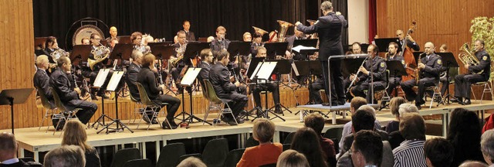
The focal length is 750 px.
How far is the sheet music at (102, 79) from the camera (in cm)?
1120.3
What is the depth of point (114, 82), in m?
11.117
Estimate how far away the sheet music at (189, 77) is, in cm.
1139.8
